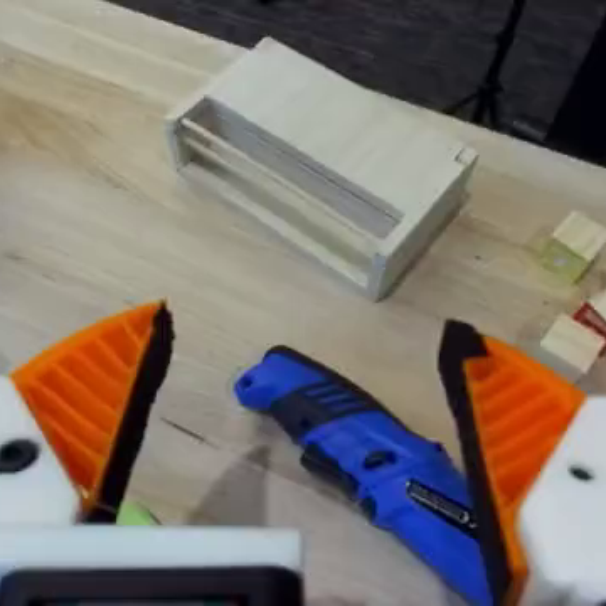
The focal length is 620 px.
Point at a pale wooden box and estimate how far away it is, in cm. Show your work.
Pixel: (325, 160)
Edges: (271, 232), (361, 88)
Span in pixels = sqrt((361 - 271)^2 + (232 - 88)^2) = 170 px
Physical span: about 12.0 cm
Distance = focal length * physical span / span in pixels = 620 * 12.0 / 170 = 43.8 cm
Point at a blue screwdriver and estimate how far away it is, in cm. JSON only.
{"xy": [369, 455], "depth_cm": 31.9}
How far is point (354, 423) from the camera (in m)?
0.327
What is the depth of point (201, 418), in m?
0.368
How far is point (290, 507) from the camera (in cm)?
34.3
